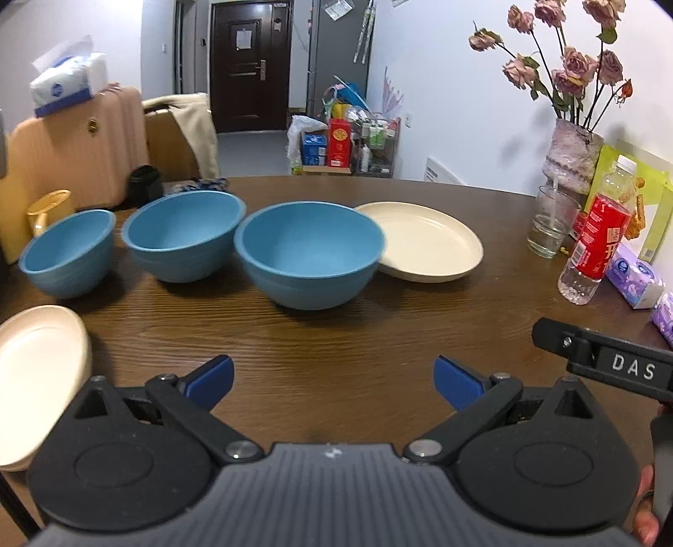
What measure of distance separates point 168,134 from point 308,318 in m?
0.67

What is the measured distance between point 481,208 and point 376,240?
402 millimetres

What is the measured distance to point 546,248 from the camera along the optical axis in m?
0.46

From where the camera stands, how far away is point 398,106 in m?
1.88

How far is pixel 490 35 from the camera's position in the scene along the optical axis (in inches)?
20.07

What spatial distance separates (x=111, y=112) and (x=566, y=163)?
2.996 ft

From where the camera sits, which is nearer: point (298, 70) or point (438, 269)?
point (438, 269)

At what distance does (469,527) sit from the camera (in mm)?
36

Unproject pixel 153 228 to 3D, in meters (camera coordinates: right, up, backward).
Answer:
(-0.239, 0.068, -0.360)

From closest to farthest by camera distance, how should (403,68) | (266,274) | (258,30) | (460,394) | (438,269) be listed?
1. (460,394)
2. (266,274)
3. (438,269)
4. (403,68)
5. (258,30)

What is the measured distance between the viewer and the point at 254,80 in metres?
3.91

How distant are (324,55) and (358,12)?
0.57 meters

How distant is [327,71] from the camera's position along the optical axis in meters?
2.53

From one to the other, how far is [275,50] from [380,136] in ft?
10.70

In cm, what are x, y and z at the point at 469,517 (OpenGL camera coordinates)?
(2.2, -3.9, -3.7)

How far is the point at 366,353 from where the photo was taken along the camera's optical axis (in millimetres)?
291

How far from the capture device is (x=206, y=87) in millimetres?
3776

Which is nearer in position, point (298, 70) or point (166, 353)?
point (166, 353)

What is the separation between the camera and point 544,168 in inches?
23.00

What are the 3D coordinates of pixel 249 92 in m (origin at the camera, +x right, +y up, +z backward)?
(-1.295, 2.828, -4.003)

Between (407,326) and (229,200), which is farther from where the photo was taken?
(229,200)

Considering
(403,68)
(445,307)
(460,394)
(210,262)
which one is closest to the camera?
(460,394)

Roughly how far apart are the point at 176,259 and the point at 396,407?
25.1cm
